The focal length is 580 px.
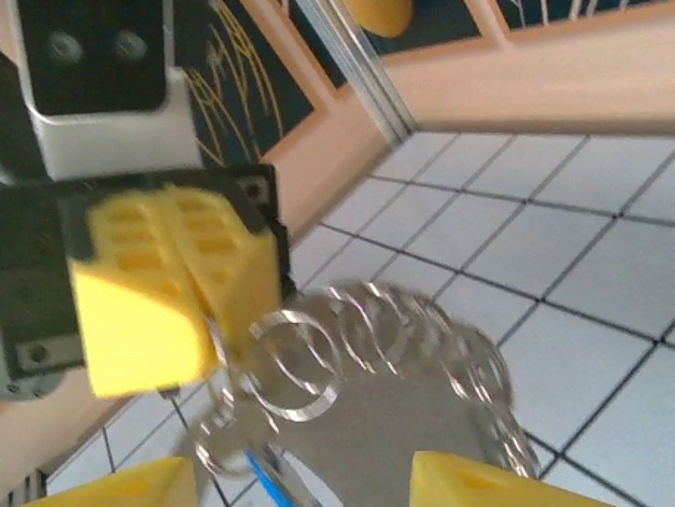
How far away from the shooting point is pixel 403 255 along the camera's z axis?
641mm

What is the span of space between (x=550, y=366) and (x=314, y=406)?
0.342m

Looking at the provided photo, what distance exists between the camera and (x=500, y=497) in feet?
0.244

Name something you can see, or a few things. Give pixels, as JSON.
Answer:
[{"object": "keyring", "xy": [332, 385]}]

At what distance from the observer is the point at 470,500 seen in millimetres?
73

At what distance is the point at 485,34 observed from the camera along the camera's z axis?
25.79 inches

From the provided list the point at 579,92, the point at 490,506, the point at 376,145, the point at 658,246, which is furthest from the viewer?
the point at 376,145

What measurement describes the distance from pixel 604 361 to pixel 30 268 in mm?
364

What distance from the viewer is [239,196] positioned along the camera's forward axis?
0.170m

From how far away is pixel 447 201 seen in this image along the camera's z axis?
0.673 metres

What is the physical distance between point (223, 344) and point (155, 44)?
0.102 metres

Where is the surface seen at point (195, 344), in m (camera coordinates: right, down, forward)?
(-0.030, 0.019, 0.120)

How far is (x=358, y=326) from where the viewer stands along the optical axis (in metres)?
0.127

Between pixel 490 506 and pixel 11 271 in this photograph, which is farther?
pixel 11 271

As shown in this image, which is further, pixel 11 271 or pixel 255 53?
pixel 255 53

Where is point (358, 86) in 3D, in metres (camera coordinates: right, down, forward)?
(0.030, -0.246, 0.869)

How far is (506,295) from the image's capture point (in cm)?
50.3

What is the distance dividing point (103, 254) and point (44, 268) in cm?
5.3
